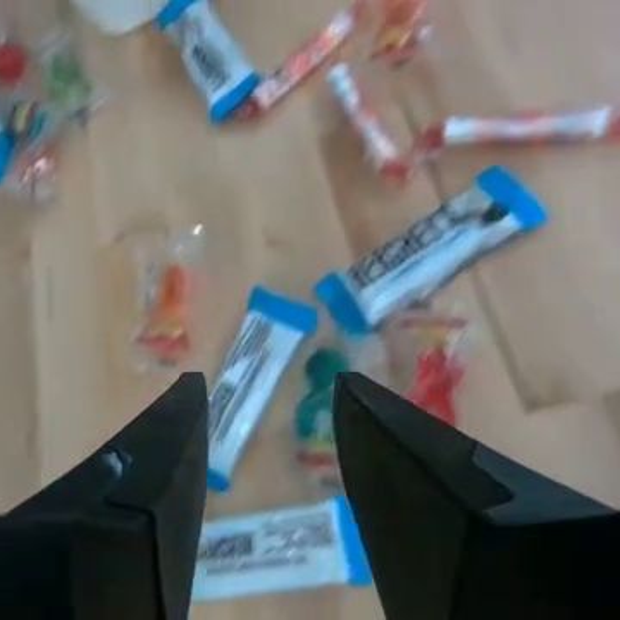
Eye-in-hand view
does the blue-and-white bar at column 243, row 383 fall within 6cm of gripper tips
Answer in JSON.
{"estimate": false}
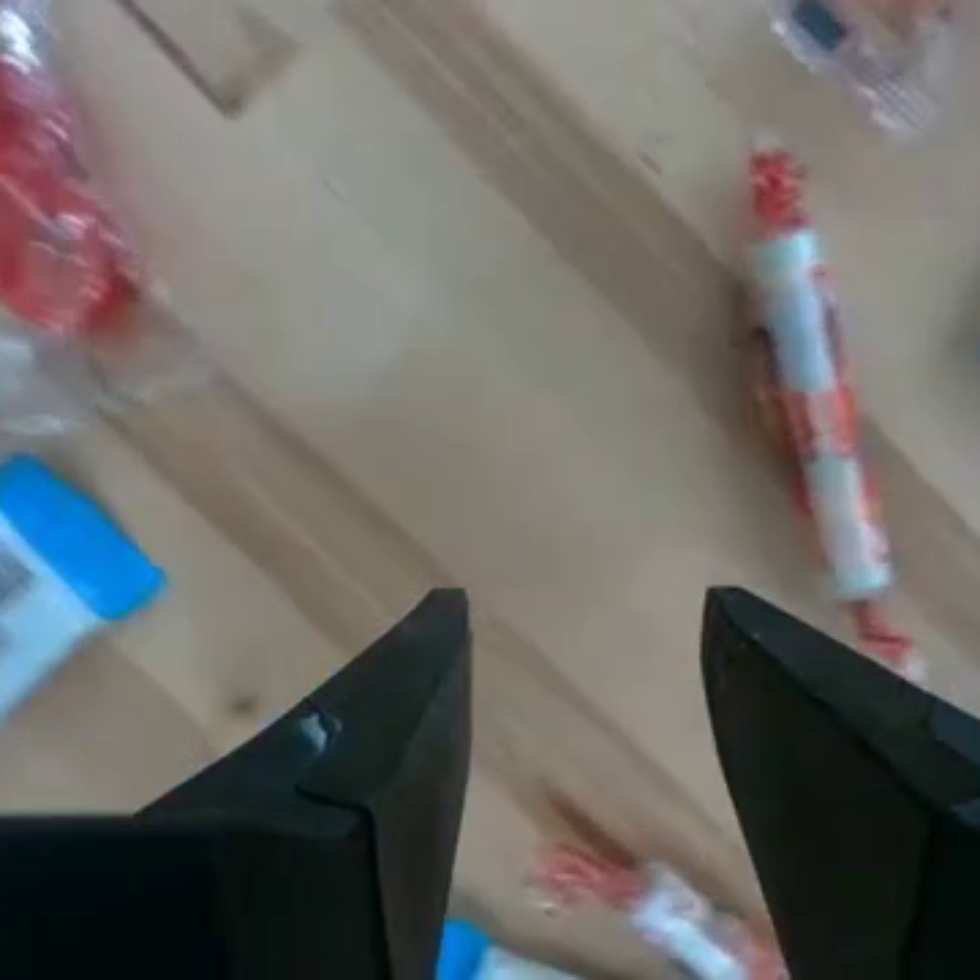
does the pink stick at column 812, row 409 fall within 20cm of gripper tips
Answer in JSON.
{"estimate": true}
